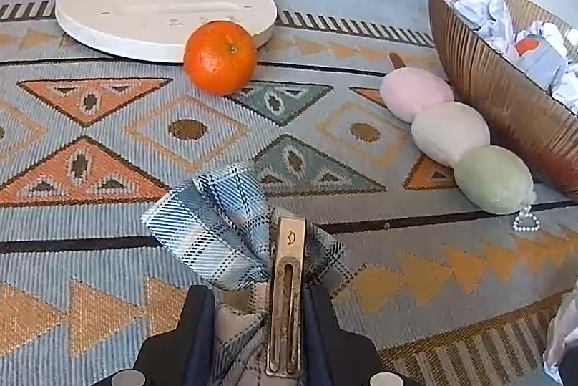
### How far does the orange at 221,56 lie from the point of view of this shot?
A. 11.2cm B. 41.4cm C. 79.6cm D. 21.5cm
D.

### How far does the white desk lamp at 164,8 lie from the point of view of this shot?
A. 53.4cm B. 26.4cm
B.

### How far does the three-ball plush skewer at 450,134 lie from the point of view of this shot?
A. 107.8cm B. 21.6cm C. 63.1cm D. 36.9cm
B.

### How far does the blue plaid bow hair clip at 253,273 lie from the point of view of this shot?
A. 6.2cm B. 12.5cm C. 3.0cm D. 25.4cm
B.

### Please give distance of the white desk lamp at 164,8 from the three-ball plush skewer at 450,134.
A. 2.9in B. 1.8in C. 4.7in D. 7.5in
D.

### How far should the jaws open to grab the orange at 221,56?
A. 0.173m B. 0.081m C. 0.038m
C.

